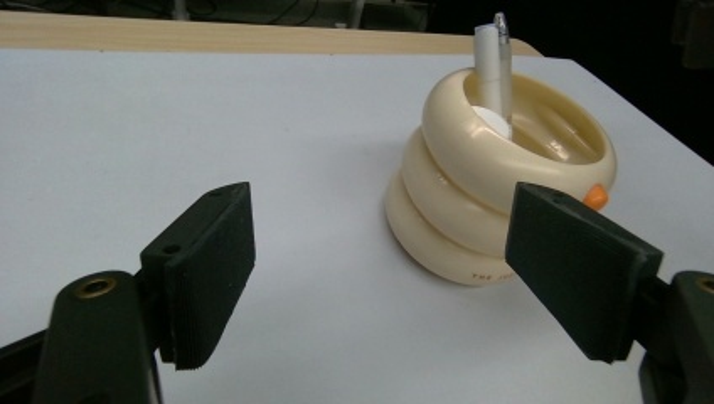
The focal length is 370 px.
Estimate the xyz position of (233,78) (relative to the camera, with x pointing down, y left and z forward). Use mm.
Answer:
(-105, 105, 308)

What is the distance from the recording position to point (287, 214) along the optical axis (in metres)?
0.230

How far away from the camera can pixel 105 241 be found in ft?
0.619

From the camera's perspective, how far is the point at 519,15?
1128mm

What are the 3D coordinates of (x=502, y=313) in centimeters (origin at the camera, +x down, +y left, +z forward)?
(6.8, -8.9, 22.2)

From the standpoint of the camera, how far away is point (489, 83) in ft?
0.635

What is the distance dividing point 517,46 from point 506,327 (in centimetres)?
51.3

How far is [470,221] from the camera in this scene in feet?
0.604

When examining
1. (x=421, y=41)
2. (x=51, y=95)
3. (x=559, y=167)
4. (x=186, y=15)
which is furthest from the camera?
(x=186, y=15)

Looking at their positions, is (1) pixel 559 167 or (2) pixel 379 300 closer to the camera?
(1) pixel 559 167

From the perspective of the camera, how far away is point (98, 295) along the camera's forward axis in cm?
6.4

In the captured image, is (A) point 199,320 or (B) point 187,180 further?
(B) point 187,180

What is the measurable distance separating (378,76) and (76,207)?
277mm

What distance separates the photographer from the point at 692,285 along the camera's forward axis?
6.6 cm

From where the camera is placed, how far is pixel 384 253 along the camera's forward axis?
229mm

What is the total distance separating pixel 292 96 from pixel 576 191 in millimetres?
230

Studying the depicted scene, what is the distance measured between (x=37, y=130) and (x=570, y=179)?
0.299 meters

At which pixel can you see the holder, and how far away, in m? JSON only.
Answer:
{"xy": [472, 228], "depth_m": 0.186}
